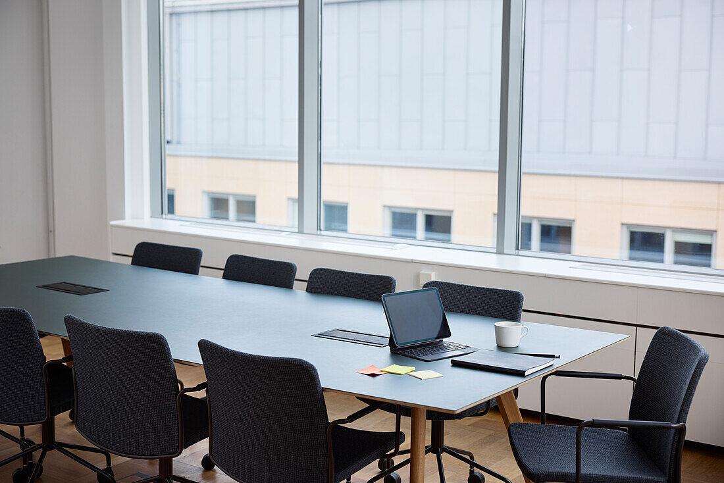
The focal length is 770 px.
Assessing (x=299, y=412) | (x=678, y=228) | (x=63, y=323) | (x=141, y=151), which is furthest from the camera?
(x=141, y=151)

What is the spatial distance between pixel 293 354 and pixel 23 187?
540 centimetres

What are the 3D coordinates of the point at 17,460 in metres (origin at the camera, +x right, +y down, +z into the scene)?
(-1.80, 1.15, 4.05)

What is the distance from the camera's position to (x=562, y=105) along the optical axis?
5.12 metres

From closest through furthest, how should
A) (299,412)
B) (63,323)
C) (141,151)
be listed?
(299,412), (63,323), (141,151)

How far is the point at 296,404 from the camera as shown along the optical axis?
2.55 metres

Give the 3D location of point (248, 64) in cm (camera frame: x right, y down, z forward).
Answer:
(-98, -153, 668)

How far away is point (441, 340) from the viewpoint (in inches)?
127

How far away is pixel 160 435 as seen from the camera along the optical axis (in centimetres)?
296

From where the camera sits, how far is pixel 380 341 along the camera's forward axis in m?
3.19

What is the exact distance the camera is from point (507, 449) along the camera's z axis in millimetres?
4277

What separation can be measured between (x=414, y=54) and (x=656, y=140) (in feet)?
6.16

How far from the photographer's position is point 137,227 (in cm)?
650

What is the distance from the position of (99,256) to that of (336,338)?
14.6 feet

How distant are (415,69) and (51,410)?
358 centimetres

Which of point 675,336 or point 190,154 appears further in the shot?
point 190,154

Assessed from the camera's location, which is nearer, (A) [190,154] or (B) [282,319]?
(B) [282,319]

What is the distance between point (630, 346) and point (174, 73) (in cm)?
476

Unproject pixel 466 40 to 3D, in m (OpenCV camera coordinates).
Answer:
(0.74, -1.43, 5.48)

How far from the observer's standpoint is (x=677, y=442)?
2689 mm

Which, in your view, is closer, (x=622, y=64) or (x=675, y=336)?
(x=675, y=336)

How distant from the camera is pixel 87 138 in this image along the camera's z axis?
705 centimetres

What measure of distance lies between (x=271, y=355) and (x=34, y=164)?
532 cm
